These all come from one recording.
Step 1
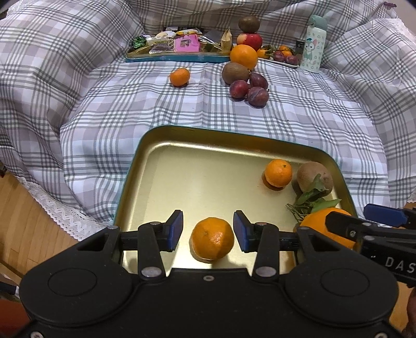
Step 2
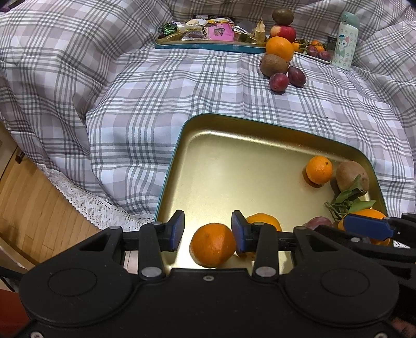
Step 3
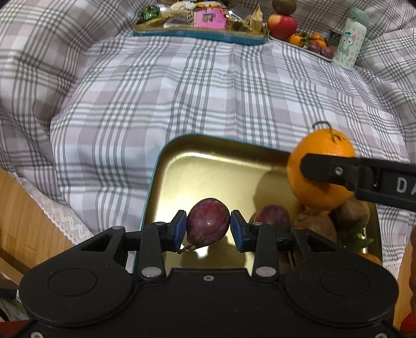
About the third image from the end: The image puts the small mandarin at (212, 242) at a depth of 15.3 cm.
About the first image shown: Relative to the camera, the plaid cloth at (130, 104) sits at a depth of 33.6 cm.
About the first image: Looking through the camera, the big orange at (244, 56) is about 39.8 cm away.
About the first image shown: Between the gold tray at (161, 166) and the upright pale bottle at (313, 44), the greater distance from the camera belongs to the upright pale bottle.
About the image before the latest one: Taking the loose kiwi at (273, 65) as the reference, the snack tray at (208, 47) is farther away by 9.2 cm.
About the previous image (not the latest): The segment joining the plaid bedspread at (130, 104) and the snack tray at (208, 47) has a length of 26.0 cm.
